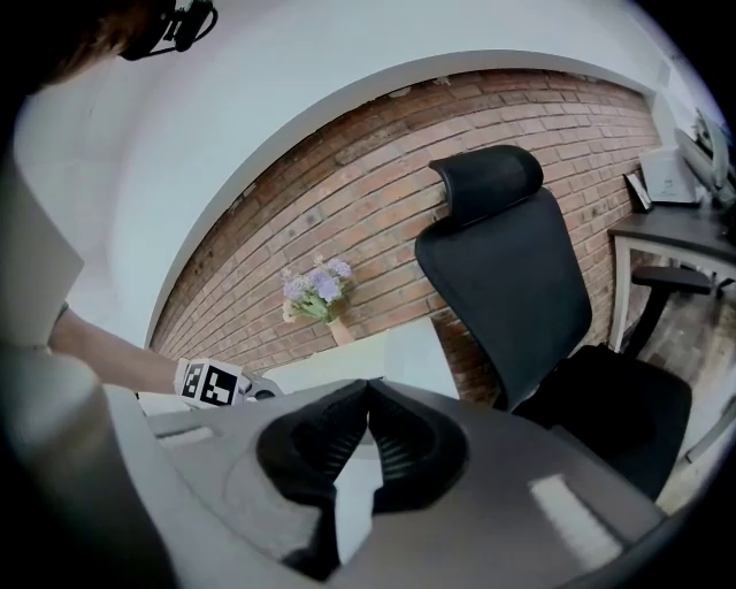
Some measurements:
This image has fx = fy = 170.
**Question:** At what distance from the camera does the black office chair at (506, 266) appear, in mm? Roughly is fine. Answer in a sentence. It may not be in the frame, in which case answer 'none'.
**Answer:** I'd say 331 mm.

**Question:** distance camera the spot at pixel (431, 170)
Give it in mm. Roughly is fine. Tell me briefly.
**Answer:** Approximately 431 mm.

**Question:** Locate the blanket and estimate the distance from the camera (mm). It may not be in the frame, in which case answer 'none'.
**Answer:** none

